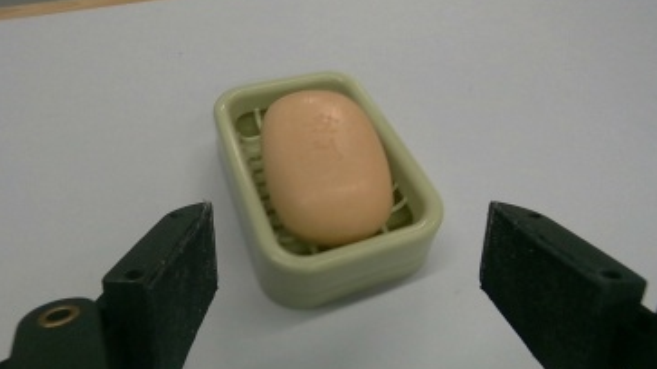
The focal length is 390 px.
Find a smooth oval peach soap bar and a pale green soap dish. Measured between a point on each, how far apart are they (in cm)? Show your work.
Smooth oval peach soap bar: at (324, 161), depth ≈ 16.7 cm
Pale green soap dish: at (308, 274), depth ≈ 15.4 cm
Offset across the image ≈ 4.6 cm
Depth offset = 16.7 − 15.4 = 1.3 cm
Total distance = √(offset across the image² + depth offset²) = √(4.6² + 1.3²) = 4.8 cm
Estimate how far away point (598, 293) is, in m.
0.066
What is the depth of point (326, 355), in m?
0.163
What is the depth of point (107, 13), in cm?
32.1
